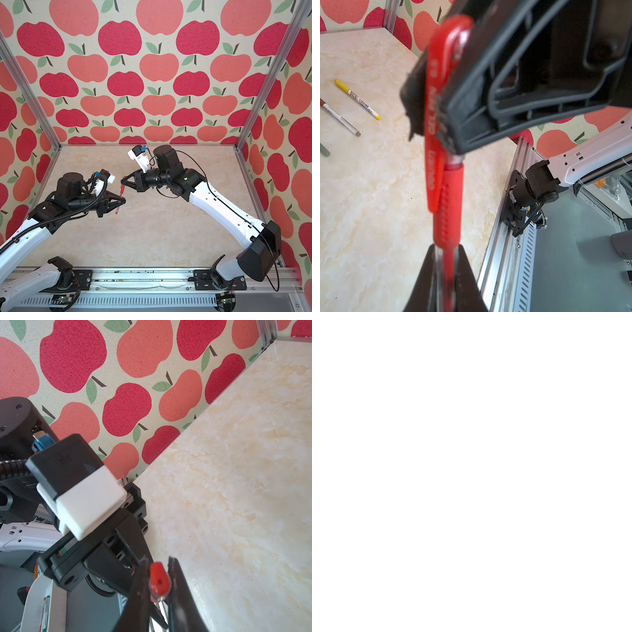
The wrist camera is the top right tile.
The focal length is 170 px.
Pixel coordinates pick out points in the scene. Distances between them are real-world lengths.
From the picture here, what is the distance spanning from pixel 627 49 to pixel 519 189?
1.551 ft

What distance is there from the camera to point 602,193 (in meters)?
0.850

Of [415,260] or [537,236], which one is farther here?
[537,236]

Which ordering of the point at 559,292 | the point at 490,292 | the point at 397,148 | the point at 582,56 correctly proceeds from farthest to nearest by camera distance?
the point at 559,292 > the point at 397,148 > the point at 490,292 > the point at 582,56

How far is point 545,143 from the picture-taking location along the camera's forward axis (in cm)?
78.4

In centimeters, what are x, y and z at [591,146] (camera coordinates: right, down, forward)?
(23.0, -1.9, 40.7)

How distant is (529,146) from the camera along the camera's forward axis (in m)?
0.789

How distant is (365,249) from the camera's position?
26.9 centimetres

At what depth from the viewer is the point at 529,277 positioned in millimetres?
444

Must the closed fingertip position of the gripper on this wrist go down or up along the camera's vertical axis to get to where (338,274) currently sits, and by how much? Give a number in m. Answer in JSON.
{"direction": "down", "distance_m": 0.119}

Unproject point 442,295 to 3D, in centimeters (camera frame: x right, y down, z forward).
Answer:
(-1.5, 5.6, 7.5)

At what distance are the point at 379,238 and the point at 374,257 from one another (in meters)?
0.030

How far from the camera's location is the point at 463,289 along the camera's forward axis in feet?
0.212

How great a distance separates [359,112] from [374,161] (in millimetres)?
136

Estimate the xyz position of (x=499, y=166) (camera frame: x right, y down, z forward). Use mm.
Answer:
(72, 33, 603)

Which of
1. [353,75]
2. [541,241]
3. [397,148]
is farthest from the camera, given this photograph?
[541,241]

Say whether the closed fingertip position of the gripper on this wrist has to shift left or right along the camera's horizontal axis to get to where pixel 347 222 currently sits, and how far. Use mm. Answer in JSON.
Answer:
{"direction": "left", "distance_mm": 204}

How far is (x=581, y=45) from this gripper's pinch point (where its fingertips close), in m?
0.104

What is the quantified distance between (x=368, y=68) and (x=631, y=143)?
654 millimetres

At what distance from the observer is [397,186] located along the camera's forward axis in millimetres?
357

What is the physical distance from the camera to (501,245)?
1.453 ft

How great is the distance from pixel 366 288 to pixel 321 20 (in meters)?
0.692

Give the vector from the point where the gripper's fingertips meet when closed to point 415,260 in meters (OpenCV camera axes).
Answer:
(-0.095, 0.131, 0.216)

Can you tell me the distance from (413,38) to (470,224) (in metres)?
0.732

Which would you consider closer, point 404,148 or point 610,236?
point 404,148

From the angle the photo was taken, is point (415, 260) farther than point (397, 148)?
No

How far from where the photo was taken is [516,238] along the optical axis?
0.482m
